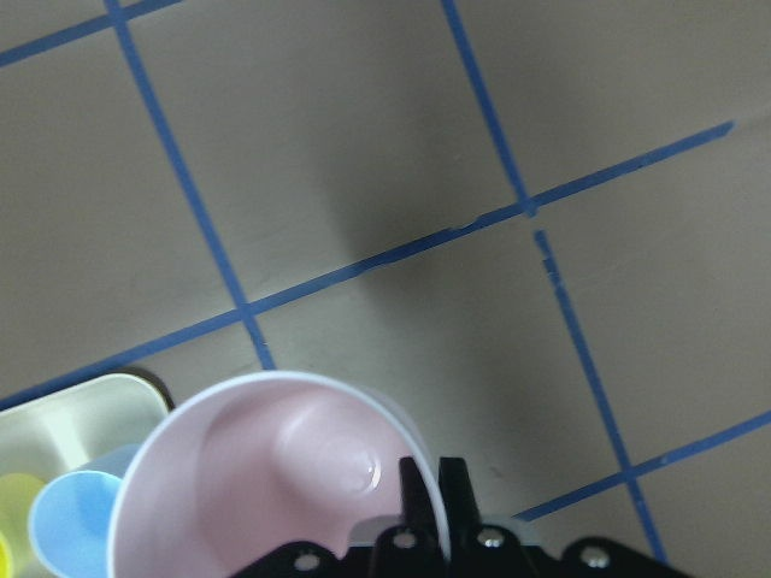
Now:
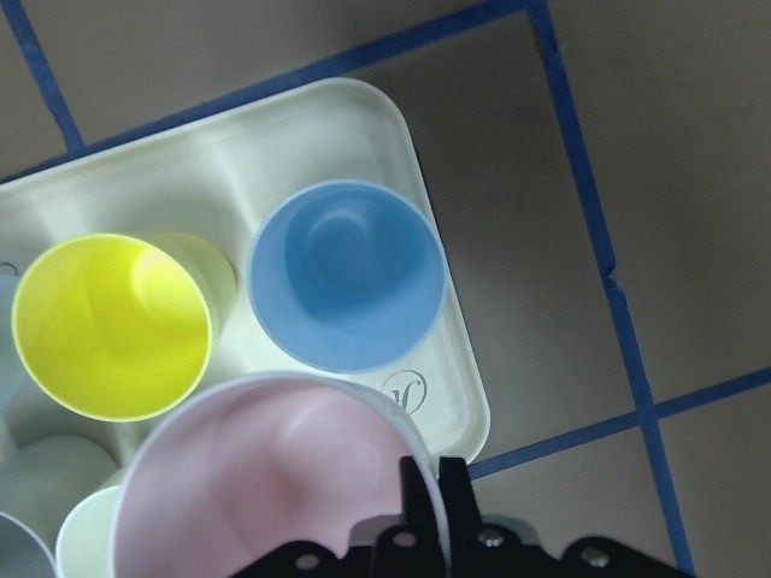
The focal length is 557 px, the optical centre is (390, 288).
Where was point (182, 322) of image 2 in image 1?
hidden
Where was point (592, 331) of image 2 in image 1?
hidden
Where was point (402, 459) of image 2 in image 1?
on the gripper
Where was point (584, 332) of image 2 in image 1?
hidden
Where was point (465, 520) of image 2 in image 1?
on the gripper
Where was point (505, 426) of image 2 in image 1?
out of view
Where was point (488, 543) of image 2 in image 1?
on the gripper
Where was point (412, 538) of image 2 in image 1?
on the gripper
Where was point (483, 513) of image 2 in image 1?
on the gripper
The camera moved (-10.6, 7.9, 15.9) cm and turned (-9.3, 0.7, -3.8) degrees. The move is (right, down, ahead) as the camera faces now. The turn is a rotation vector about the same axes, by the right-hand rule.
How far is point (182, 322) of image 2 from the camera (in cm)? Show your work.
Same point in image 1: hidden, so can't triangulate
Depth: about 28.0 cm
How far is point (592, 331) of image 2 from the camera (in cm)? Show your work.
Same point in image 1: hidden, so can't triangulate
Depth: about 30.3 cm
